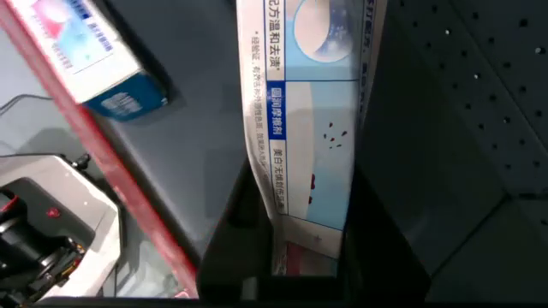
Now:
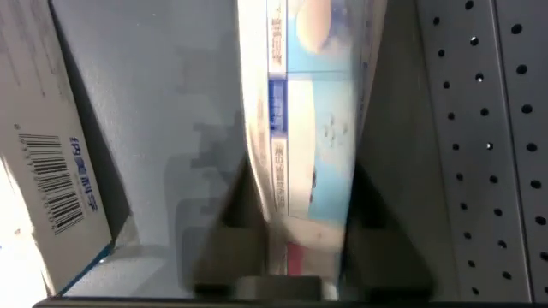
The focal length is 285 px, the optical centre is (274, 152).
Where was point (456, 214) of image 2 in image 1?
[412, 30]
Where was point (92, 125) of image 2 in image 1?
[133, 34]
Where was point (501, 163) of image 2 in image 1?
out of view
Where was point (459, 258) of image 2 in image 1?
[431, 64]
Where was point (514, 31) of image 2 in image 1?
out of view
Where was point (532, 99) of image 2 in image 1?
out of view
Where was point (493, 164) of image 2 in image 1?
out of view
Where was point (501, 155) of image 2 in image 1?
out of view
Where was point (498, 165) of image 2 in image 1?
out of view
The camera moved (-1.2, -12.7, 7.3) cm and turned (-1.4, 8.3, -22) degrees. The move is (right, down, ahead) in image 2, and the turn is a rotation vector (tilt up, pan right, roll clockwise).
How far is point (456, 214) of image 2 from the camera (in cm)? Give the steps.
Match in image 1: (412, 30)
Lens distortion: small
Without the rotation = (412, 30) rotated by (1.4, -8.3, 22) degrees = (400, 80)
Disparity in y = 80 − 214 = -134 px
Pixels from centre = 80 − 152 = -72 px
Depth = (focal length × move down − pixels from centre × move ahead) / disparity = (285 × (-12.7) − (-72) × 7.3) / (-134) = (-3619.5 − (-525.6)) / (-134) = -3093.9 / (-134) = 23.1 cm
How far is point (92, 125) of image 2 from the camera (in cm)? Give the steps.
Match in image 1: (133, 34)
Lens distortion: small
Without the rotation = (133, 34) rotated by (1.4, -8.3, 22) degrees = (139, -40)
Disparity in y = -40 − 125 = -165 px
Pixels from centre = -40 − 152 = -192 px
Depth = (focal length × move down − pixels from centre × move ahead) / disparity = (285 × (-12.7) − (-192) × 7.3) / (-165) = (-3619.5 − (-1401.6)) / (-165) = -2217.9 / (-165) = 13.4 cm
